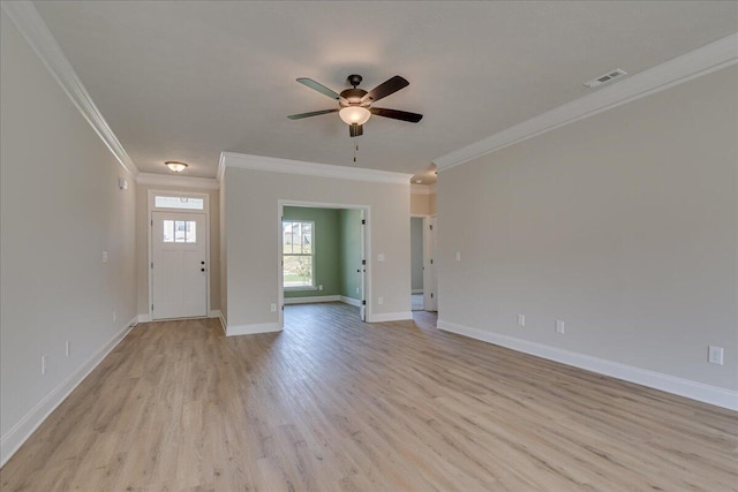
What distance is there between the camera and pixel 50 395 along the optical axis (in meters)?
2.67

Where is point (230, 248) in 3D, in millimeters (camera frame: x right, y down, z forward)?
(-2084, 35, 5375)

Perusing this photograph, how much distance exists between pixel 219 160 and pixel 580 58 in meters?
4.95

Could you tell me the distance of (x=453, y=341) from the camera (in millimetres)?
4902

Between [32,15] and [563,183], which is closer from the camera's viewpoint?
[32,15]

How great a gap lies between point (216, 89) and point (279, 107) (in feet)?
2.10

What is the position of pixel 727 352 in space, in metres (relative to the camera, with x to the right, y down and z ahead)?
(2.68, 0.80, 2.69)

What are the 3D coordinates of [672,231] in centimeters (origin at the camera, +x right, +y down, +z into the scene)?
(254, -13, 300)

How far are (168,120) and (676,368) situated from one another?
5.45m

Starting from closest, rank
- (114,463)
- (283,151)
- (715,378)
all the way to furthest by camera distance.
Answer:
(114,463)
(715,378)
(283,151)

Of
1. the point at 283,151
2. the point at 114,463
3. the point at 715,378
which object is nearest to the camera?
the point at 114,463

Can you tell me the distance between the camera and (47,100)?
2.66m

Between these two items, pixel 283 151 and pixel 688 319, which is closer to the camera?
pixel 688 319

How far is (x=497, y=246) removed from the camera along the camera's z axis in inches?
186

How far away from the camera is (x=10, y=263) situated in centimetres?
212

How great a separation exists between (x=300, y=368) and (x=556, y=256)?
9.93ft

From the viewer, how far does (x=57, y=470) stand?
1.96 m

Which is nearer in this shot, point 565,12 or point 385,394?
point 565,12

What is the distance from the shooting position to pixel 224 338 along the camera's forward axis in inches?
204

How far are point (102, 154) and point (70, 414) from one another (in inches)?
115

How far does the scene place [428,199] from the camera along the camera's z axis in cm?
807

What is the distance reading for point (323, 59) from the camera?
284 centimetres

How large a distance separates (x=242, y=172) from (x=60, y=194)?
274 cm
